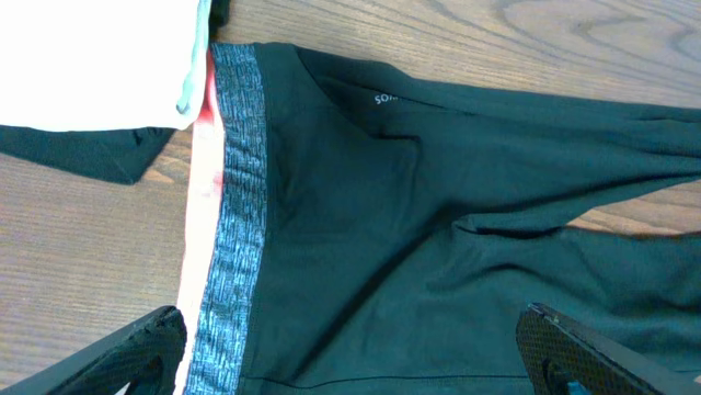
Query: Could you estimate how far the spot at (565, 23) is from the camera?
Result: 41.1 cm
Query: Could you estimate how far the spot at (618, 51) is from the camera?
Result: 41.7 cm
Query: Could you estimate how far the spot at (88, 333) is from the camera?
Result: 25.4 cm
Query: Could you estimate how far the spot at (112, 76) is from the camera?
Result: 23.0 cm
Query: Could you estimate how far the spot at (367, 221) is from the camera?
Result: 30.8 cm
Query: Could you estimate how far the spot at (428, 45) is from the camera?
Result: 36.7 cm
